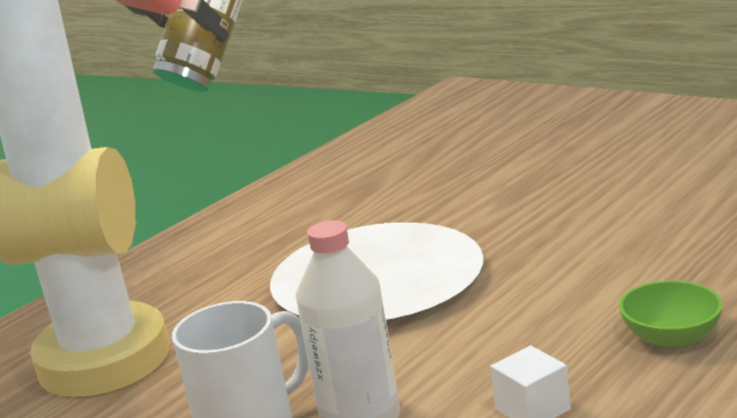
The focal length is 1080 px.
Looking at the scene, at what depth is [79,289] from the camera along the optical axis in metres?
0.945

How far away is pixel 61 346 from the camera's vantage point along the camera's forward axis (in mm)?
980

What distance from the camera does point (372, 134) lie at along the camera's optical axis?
1.496 metres

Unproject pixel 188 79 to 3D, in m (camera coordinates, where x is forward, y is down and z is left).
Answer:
(1.398, -0.168, 0.233)

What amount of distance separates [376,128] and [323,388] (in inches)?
28.54

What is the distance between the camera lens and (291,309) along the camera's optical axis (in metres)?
1.026

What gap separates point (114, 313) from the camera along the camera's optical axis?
3.178ft

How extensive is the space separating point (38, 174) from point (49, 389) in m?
0.204

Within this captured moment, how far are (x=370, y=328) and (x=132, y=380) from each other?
267 millimetres

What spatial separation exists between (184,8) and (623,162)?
1.803ft

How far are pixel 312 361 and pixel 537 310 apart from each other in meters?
0.251

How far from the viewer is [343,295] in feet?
2.635

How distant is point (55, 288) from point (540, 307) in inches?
17.13

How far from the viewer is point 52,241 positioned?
915 millimetres

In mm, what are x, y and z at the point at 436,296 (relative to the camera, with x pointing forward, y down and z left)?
(1015, 82, -63)

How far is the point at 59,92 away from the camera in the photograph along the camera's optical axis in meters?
0.897

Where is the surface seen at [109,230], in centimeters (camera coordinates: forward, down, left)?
(92.1, 1.8, 22.2)

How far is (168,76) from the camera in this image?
141.9 centimetres
